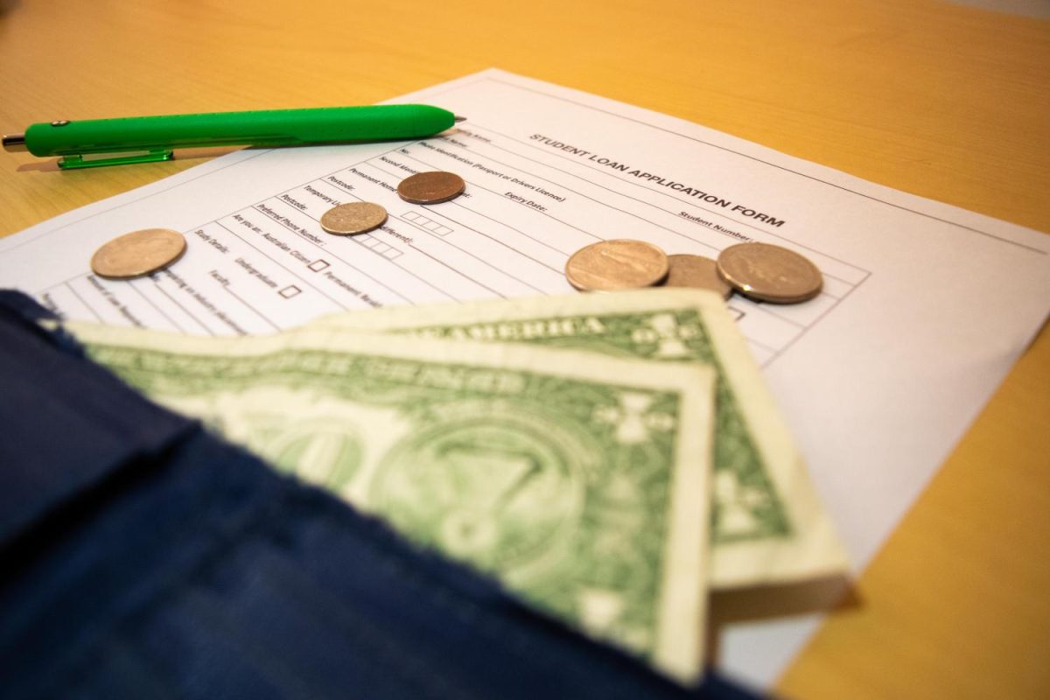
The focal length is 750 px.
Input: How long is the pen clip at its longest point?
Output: The maximum extent of the pen clip is roughly 3.6 cm.
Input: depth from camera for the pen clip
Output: The pen clip lies at roughly 24.0 cm from the camera.
